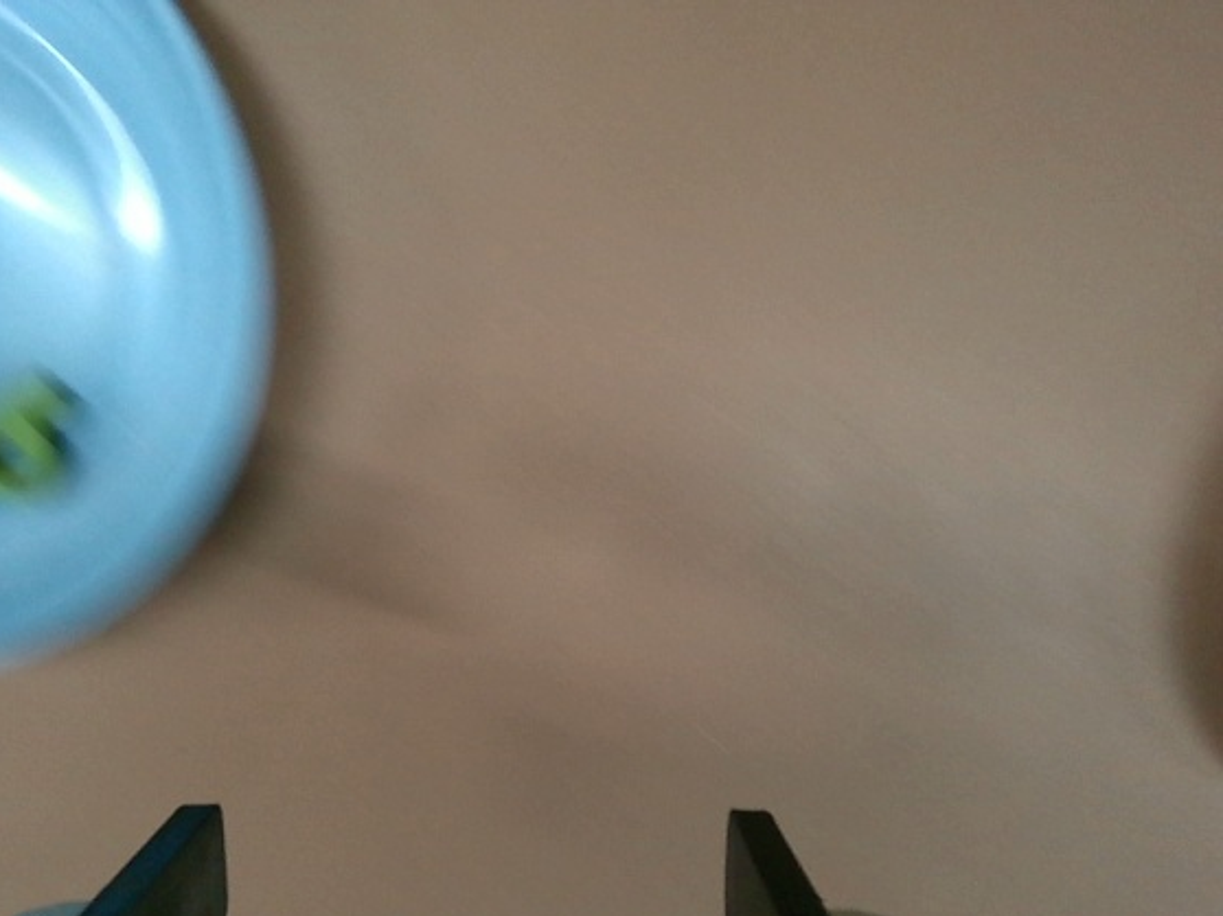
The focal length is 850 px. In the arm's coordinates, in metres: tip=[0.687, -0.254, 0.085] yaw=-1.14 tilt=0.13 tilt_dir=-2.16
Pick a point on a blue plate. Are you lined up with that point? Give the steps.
Blue plate: pixel (42, 209)
Going straight down, the gripper lands at: (473, 686)
Offset right in the image ≈ -0.103 m
Offset up in the image ≈ 0.134 m
Image right, in the arm's axes = (cos(yaw), sin(yaw)) = (cos(-1.14), sin(-1.14)) = (0.418, -0.909)
Image up, in the arm's axes = (-sin(yaw), cos(yaw)) = (0.909, 0.418)
Move = offset right × image right + offset up × image up = -0.103 × (0.418, -0.909) + 0.134 × (0.909, 0.418) = (0.079, 0.150) m
Target = tip + move = (0.687, -0.254) + (0.079, 0.150) = (0.766, -0.104) m
Distance to move = √(0.079² + 0.150²) = 0.170 m
Lined up (within 0.02 m)? 0.170 ≥ 0.02, so no
